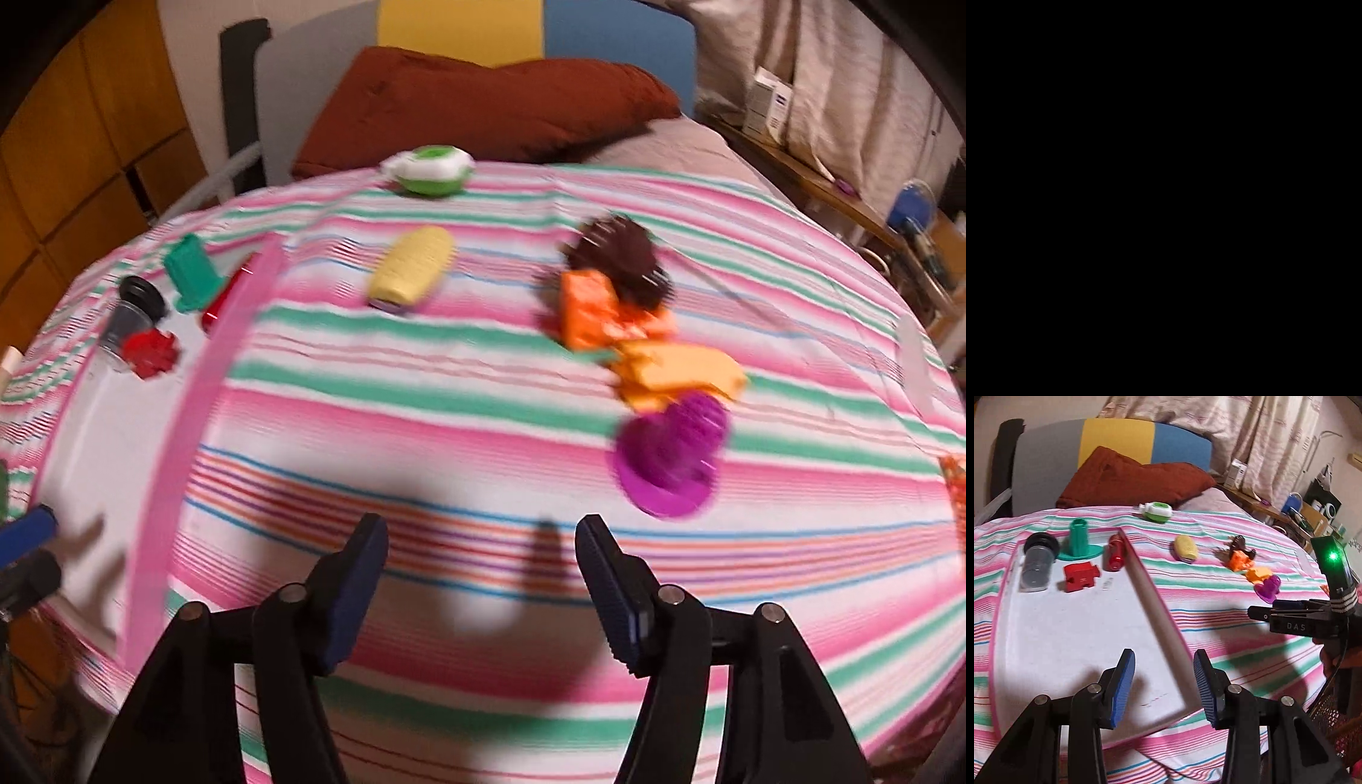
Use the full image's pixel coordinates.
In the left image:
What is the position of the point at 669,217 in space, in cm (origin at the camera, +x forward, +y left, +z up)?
(27.6, -17.7, 19.2)

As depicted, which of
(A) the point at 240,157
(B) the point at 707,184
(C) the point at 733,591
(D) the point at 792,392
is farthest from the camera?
(A) the point at 240,157

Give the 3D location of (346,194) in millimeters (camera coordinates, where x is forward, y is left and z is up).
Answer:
(308, 136, 231)

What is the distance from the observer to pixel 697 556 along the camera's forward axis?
5.16 inches

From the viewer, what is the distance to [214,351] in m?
0.168

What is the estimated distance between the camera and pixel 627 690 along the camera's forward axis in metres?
0.104

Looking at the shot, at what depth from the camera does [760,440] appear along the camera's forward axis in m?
0.160

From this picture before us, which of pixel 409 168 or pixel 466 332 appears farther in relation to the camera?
pixel 409 168

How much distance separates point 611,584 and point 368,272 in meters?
0.231

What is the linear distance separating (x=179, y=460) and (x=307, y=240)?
7.73 inches

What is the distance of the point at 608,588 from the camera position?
8.1 centimetres

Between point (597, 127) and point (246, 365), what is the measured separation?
1.654ft

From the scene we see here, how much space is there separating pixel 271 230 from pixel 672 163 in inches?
20.09

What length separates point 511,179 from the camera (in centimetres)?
30.6

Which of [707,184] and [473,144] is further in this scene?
[473,144]

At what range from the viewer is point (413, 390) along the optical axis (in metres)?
0.177

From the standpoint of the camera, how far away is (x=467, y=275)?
22.3 cm
